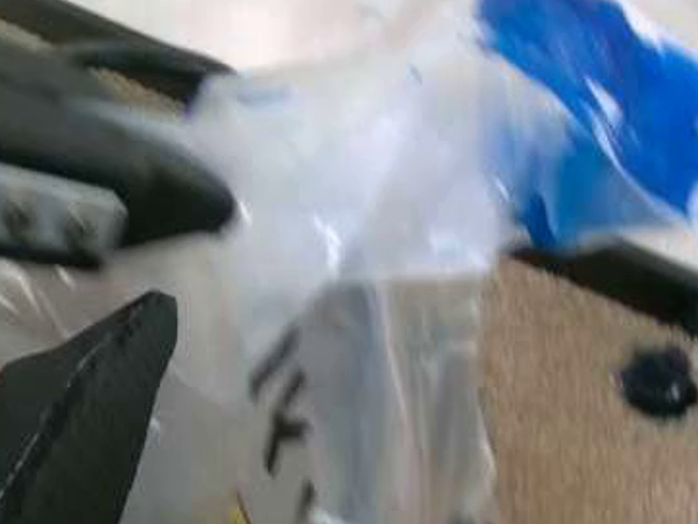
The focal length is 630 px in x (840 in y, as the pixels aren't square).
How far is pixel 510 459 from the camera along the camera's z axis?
0.441 m

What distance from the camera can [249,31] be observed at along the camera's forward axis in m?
0.532

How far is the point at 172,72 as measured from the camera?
608 mm

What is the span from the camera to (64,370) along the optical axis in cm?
8.9

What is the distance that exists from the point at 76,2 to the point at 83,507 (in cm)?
63.7

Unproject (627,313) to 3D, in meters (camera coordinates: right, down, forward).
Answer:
(0.217, 0.030, 0.481)

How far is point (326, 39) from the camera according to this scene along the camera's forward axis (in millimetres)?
491

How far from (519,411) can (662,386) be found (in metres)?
0.107

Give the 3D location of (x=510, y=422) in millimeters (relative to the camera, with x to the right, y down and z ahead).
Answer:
(118, 89, 454)

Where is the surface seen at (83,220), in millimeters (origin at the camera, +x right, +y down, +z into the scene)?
(-53, -6, 128)

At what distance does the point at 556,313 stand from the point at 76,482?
17.79 inches

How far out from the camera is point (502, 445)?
0.446 meters

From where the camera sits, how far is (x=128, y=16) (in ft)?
1.986

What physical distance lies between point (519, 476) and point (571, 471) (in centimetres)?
3.7

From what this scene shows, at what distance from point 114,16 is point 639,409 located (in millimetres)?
534

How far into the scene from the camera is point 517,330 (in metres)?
0.486

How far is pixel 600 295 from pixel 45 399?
47.1 cm

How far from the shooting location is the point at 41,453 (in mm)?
76
